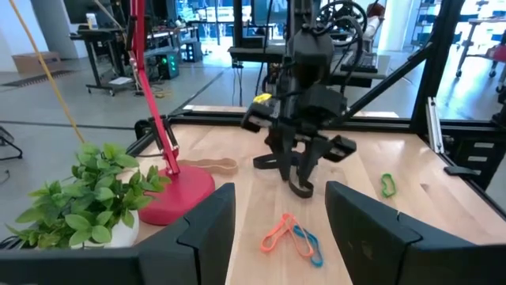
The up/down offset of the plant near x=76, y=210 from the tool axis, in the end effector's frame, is 10.9cm down.
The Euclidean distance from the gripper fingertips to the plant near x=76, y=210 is 27.5cm.
